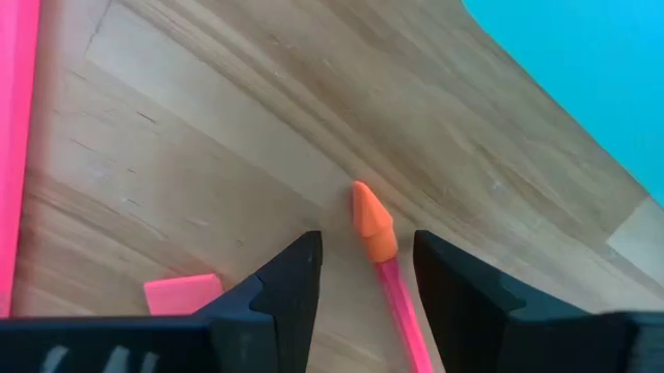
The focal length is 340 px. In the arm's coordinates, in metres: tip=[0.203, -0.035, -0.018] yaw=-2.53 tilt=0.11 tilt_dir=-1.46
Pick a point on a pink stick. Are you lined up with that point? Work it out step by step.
Pink stick: at (395, 288)
Spot straight below the gripper: (370, 244)
Offset right in the picture: about 0.009 m
Offset up in the picture: about -0.016 m
Picture right, in the arm's axes = (cos(yaw), sin(yaw)) = (cos(-2.53), sin(-2.53)) = (-0.819, -0.574)
Picture up, in the arm's axes = (-sin(yaw), cos(yaw)) = (0.574, -0.819)
Move = offset right * picture right + offset up * picture up = 0.009 * (-0.819, -0.574) + (-0.016) * (0.574, -0.819) = (-0.017, 0.008) m
Target = tip + move = (0.203, -0.035) + (-0.017, 0.008) = (0.186, -0.027) m
Length of the move = sqrt((-0.017)^2 + 0.008^2) = 0.019 m
Lined up (within 0.02 m)? 0.019 < 0.02, so yes
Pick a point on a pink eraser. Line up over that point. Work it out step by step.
Pink eraser: at (178, 295)
Spot straight below the gripper: (370, 244)
Offset right in the picture: about -0.062 m
Offset up in the picture: about -0.015 m
Picture right, in the arm's axes = (cos(yaw), sin(yaw)) = (cos(-2.53), sin(-2.53)) = (-0.819, -0.574)
Picture up, in the arm's axes = (-sin(yaw), cos(yaw)) = (0.574, -0.819)
Move = offset right * picture right + offset up * picture up = -0.062 * (-0.819, -0.574) + (-0.015) * (0.574, -0.819) = (0.042, 0.048) m
Target = tip + move = (0.203, -0.035) + (0.042, 0.048) = (0.245, 0.013) m
Length of the move = sqrt(0.042^2 + 0.048^2) = 0.064 m
Lined up before moving (within 0.02 m)? 0.064 >= 0.02, so no
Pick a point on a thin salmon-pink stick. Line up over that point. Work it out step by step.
Thin salmon-pink stick: at (22, 70)
Spot straight below the gripper: (370, 244)
Offset right in the picture: about -0.093 m
Offset up in the picture: about 0.053 m
Picture right, in the arm's axes = (cos(yaw), sin(yaw)) = (cos(-2.53), sin(-2.53)) = (-0.819, -0.574)
Picture up, in the arm's axes = (-sin(yaw), cos(yaw)) = (0.574, -0.819)
Move = offset right * picture right + offset up * picture up = -0.093 * (-0.819, -0.574) + 0.053 * (0.574, -0.819) = (0.107, 0.010) m
Target = tip + move = (0.203, -0.035) + (0.107, 0.010) = (0.310, -0.025) m
Length of the move = sqrt(0.107^2 + 0.010^2) = 0.107 m
Lined up before moving (within 0.02 m)? 0.107 >= 0.02, so no
